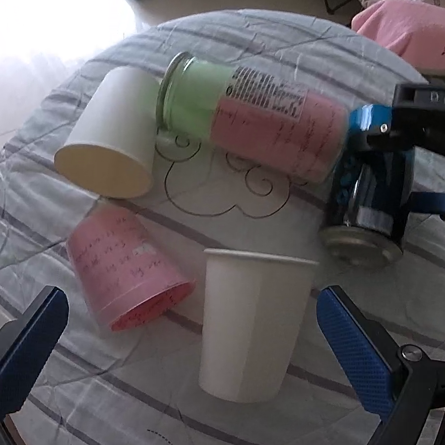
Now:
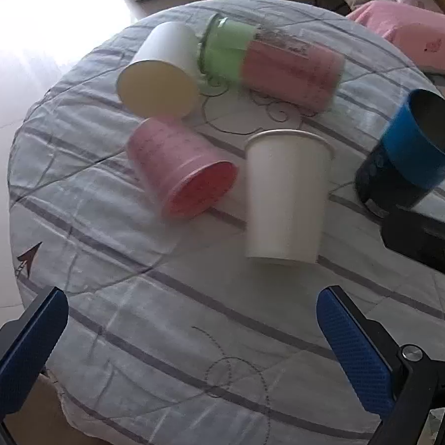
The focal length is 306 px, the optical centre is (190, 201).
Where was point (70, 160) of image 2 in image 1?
[21, 243]
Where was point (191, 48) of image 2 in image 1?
[147, 106]
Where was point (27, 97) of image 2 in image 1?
[27, 101]
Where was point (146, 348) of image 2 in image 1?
[104, 442]
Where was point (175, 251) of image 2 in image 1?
[129, 357]
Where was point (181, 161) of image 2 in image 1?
[119, 289]
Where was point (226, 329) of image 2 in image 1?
[182, 434]
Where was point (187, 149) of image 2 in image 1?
[127, 272]
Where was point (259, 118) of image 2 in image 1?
[235, 191]
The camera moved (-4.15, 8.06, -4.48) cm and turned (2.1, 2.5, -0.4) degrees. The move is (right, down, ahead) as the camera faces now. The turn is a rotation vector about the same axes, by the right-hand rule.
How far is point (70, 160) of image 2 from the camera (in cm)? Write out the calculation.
In image 1: (21, 243)
Lens distortion: too large to triangulate
Estimated depth ≈ 26.8 cm
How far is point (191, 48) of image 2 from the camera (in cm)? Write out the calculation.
In image 1: (147, 106)
Lens distortion: too large to triangulate
Estimated depth ≈ 25.1 cm
